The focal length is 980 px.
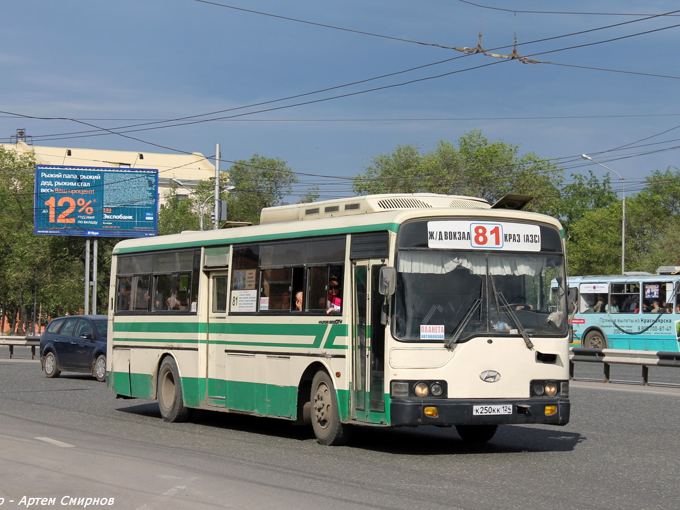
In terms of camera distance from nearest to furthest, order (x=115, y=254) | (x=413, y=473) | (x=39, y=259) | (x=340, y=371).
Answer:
1. (x=413, y=473)
2. (x=340, y=371)
3. (x=115, y=254)
4. (x=39, y=259)

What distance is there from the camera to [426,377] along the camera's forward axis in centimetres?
1065

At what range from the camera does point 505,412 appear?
10864 millimetres

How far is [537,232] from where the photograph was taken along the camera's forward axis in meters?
11.6

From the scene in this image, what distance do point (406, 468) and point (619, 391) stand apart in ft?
38.5

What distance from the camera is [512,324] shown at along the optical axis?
1107 cm

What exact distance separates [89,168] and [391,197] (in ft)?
116

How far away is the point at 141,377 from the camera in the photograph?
53.0 feet

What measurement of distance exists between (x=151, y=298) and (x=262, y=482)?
7.48 metres

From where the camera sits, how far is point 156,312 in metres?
15.8

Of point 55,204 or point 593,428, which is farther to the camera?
point 55,204

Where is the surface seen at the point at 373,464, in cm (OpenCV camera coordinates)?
(35, 219, 1031)

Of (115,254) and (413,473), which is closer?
(413,473)

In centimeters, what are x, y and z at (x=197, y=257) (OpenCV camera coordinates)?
(-217, 3, 1498)

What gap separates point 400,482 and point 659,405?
956 cm

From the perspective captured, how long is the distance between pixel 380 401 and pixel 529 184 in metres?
63.7

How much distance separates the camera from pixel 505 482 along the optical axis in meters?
9.08

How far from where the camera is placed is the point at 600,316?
3503cm

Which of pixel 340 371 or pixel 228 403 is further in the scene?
pixel 228 403

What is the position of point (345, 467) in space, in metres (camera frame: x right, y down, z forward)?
(0.05, 2.16, 10.02)

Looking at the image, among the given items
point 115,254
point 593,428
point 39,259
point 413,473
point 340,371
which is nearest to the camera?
point 413,473

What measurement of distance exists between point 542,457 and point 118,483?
467cm

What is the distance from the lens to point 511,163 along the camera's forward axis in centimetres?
7617
